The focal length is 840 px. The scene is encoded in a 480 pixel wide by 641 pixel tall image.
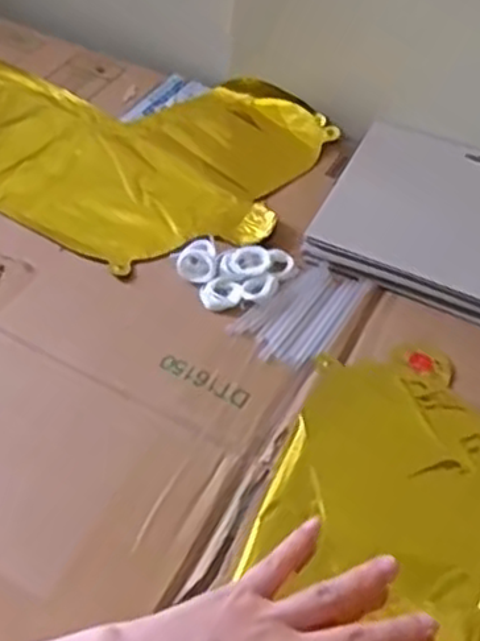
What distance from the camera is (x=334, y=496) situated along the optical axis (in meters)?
0.501

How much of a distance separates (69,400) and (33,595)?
0.398 feet

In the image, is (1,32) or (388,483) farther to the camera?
(1,32)

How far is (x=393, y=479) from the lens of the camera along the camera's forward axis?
0.513 metres

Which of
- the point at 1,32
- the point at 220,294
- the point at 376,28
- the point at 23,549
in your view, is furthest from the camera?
the point at 1,32

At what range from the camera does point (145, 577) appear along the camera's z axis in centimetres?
47.2

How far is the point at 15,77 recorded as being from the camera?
0.756 metres

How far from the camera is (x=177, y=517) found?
49.5 cm

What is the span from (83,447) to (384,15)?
0.423 m

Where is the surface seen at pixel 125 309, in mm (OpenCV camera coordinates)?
(-80, -8, 591)

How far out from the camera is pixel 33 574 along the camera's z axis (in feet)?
1.554

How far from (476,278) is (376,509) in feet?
0.893

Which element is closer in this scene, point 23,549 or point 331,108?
point 23,549

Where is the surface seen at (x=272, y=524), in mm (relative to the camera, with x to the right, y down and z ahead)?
(18, 114, 492)

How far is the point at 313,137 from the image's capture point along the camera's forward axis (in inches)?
27.63

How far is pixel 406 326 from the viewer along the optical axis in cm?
59.3

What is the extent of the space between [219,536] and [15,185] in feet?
1.096

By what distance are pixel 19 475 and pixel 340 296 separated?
247 millimetres

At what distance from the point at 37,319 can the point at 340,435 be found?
0.220 meters

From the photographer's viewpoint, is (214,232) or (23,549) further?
(214,232)

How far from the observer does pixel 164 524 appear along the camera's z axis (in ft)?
1.615

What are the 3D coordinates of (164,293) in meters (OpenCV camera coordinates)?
(-0.054, -0.020, 0.600)

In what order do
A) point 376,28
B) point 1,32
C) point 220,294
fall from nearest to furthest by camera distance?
point 220,294 → point 376,28 → point 1,32
